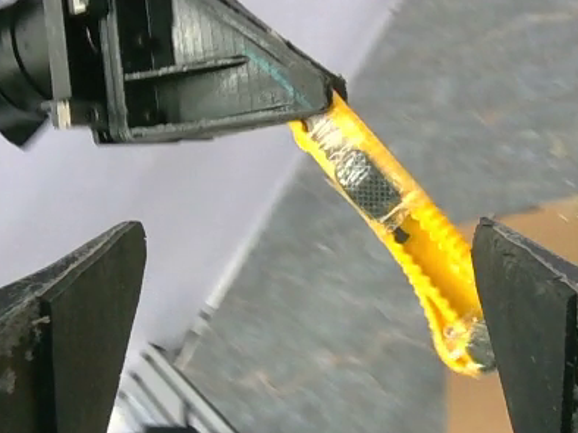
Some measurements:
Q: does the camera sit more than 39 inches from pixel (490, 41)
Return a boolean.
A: False
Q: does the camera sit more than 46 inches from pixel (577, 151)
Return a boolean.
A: False
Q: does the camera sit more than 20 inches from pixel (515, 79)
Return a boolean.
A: True
